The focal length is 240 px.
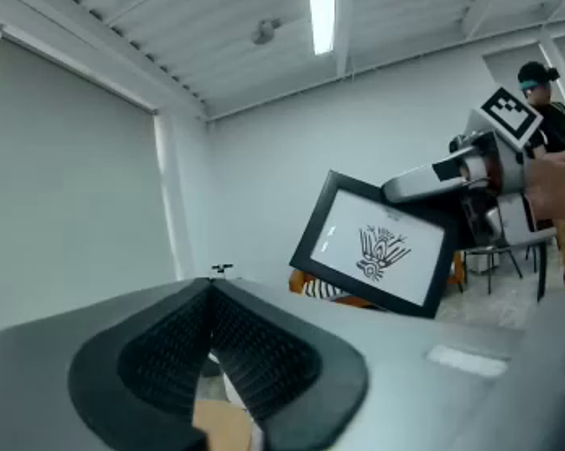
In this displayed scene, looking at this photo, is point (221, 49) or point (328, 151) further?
point (328, 151)

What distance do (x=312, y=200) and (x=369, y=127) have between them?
1.205m

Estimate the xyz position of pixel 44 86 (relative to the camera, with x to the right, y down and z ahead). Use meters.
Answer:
(-1.516, -0.841, 0.925)

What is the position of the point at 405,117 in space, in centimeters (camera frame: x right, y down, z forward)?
(166.6, -131.0, 298.7)

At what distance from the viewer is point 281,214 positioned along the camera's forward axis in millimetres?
3254

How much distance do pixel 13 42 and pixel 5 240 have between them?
1.266m

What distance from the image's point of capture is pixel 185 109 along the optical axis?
8.444 feet

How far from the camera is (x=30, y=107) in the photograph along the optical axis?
2.786 ft

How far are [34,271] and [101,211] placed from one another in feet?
2.165

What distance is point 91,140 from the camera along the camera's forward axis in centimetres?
137.9

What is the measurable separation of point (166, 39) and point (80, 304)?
7.321 ft

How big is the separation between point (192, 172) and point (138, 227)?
38.10 inches

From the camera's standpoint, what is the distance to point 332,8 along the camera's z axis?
1.388 meters

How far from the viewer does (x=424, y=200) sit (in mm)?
232

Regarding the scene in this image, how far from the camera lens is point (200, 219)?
259.6 centimetres

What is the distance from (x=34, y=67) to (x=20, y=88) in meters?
0.225

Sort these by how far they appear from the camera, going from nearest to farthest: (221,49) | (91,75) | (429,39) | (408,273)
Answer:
(408,273), (91,75), (221,49), (429,39)

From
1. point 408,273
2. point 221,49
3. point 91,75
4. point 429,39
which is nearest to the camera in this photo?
point 408,273

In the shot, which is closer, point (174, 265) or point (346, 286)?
point (346, 286)

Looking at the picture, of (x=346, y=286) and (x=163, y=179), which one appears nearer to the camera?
(x=346, y=286)

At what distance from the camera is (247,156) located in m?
3.240

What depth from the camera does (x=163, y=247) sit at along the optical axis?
2.175 metres

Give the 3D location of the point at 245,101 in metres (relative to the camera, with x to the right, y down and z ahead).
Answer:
(-0.440, -1.665, 2.998)
